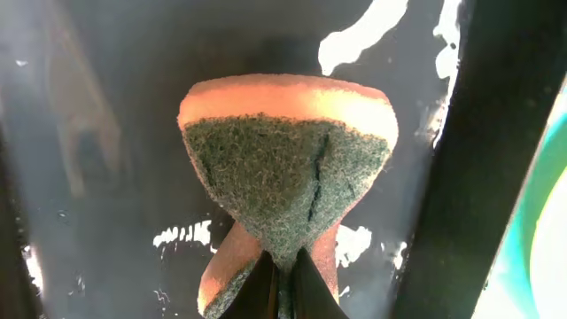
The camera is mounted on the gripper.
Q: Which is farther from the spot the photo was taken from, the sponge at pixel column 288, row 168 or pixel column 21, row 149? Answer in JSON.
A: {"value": "pixel column 21, row 149"}
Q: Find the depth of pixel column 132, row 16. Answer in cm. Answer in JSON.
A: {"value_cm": 9.8}
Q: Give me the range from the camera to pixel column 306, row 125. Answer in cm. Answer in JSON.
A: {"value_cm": 6.4}
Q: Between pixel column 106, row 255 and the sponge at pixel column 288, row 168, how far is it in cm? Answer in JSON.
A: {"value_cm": 11.2}
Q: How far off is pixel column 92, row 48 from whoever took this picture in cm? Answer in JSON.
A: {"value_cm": 10.2}
